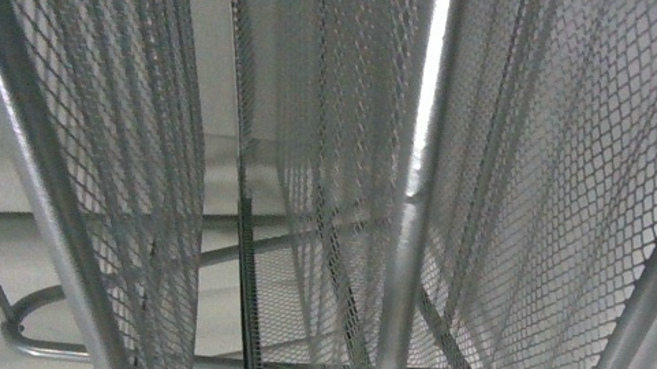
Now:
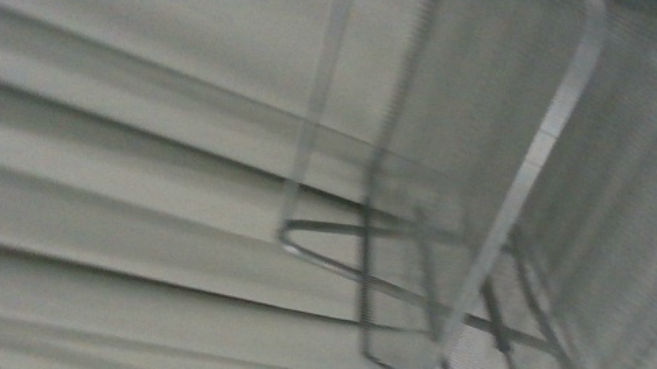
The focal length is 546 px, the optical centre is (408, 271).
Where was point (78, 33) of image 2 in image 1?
out of view
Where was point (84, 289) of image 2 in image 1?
out of view
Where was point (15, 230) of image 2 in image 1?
out of view
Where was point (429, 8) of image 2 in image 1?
out of view
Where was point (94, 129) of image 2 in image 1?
out of view
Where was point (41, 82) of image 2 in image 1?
out of view
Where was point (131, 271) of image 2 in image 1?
out of view
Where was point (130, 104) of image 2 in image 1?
out of view
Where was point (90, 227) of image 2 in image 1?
out of view
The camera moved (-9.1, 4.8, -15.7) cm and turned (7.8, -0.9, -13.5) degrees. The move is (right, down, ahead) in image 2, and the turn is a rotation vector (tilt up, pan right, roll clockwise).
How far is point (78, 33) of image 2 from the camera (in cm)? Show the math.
In image 1: out of view, so can't triangulate
Depth by eye ~ 47.2 cm
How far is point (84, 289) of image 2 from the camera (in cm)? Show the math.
In image 1: out of view, so can't triangulate
Depth by eye ~ 60.6 cm
